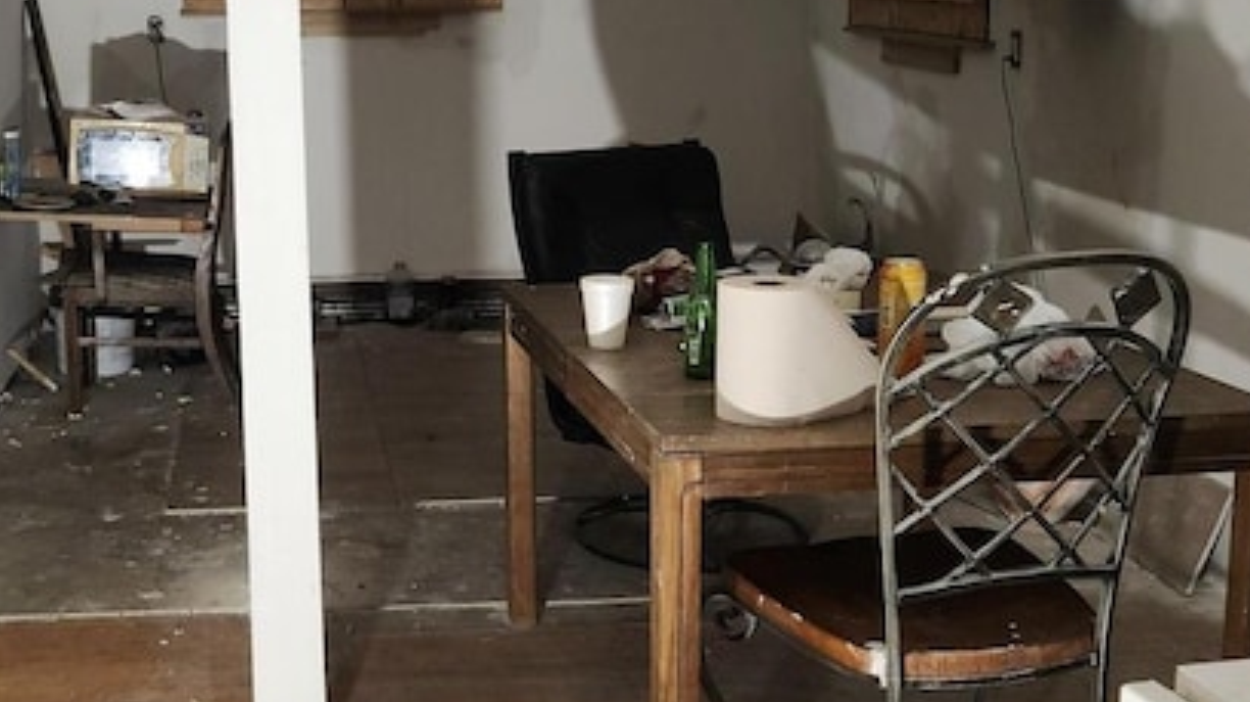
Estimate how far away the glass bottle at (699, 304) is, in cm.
258.2
